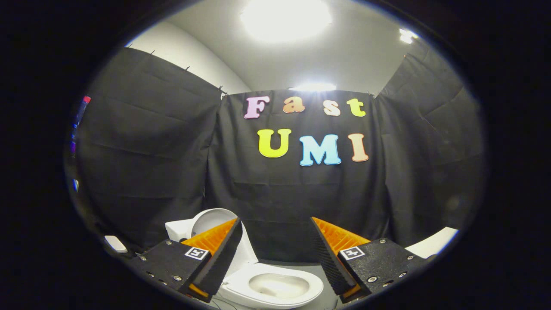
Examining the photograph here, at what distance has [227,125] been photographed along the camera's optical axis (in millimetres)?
1429

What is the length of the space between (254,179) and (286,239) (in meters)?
0.714

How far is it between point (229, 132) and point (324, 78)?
7.633 ft

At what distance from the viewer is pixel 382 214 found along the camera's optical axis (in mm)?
838

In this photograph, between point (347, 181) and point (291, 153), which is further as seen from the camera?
point (291, 153)

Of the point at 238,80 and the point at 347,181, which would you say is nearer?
the point at 347,181

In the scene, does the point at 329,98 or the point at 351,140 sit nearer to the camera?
the point at 351,140

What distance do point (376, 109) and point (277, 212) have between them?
160.2 centimetres

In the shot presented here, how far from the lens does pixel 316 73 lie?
7.327ft

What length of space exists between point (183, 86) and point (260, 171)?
1324 millimetres

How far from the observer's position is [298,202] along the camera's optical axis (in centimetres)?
113.7

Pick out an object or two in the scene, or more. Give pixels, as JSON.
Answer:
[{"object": "white toilet", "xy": [275, 286]}, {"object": "tank", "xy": [178, 230]}]

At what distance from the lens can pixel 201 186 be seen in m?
1.187

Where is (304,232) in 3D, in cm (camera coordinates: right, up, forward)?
(21.8, -76.9, 104.1)

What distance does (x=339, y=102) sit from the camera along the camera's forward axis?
136.6 cm

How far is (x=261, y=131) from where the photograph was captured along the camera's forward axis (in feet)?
4.634

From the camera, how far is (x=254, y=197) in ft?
3.985

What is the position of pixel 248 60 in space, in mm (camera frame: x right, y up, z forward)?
(-606, 2149, 1978)
